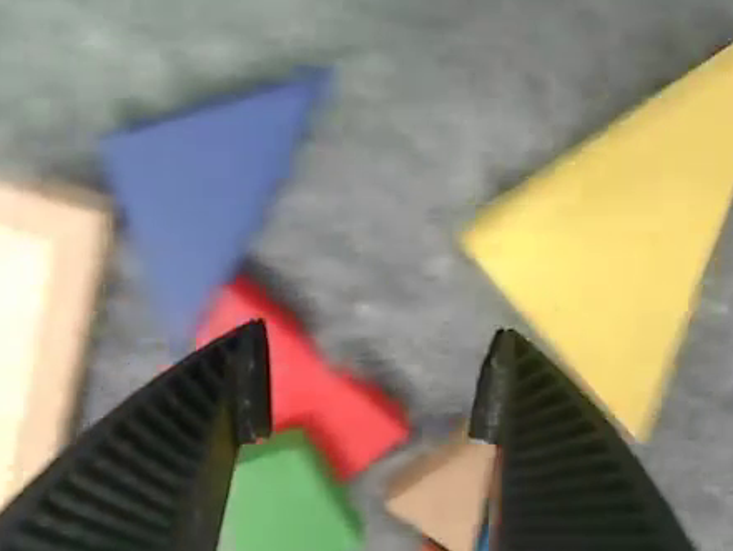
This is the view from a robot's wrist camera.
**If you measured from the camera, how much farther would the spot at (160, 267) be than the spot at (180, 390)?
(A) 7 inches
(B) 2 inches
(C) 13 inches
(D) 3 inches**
(B) 2 inches

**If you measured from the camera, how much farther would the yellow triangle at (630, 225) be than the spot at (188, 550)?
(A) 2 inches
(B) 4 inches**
(A) 2 inches

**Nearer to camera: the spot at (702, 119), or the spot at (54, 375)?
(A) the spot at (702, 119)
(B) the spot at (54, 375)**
(A) the spot at (702, 119)

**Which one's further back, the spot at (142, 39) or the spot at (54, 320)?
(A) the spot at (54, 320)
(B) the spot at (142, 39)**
(A) the spot at (54, 320)

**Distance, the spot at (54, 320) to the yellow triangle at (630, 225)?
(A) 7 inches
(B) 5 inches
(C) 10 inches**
(B) 5 inches

